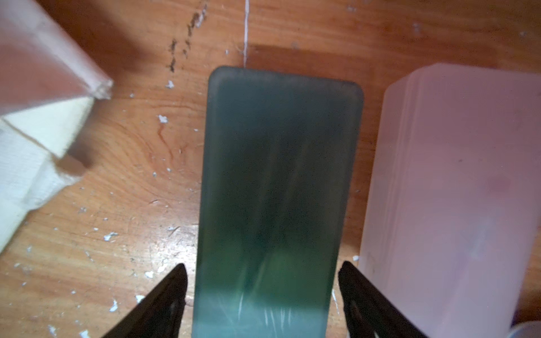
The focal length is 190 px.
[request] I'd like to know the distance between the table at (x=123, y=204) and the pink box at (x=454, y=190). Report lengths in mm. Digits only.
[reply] 191
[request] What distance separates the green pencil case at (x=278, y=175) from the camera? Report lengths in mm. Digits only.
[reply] 81
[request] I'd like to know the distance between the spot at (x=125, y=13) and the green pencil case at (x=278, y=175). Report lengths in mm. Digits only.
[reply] 113
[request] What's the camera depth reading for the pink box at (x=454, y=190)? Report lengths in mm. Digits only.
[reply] 107
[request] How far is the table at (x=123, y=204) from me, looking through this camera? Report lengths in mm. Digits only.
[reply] 112
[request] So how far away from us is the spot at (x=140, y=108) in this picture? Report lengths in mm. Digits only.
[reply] 105
